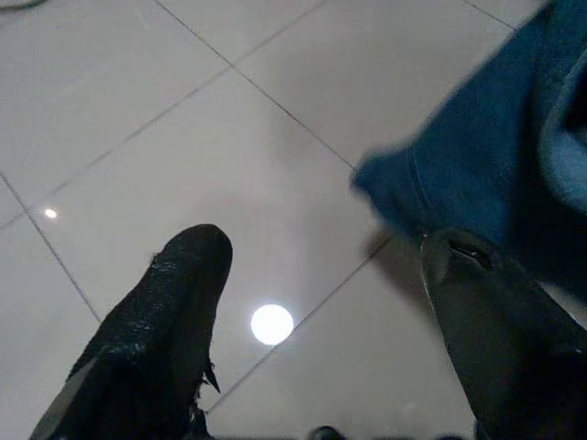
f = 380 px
The camera is separated from the point at (303, 304) by 0.663 m.
The point at (238, 396) is at a depth of 0.612 m.
As for the point at (292, 16) and the point at (308, 281), the farther away is the point at (292, 16).
Depth-wise, the point at (70, 68) exceeds the point at (189, 262) by 0.851 m.
Measured from the camera, the point at (300, 66) is 0.887 m away.
Between the point at (238, 396) and the point at (300, 66), the distance is 0.718 m.
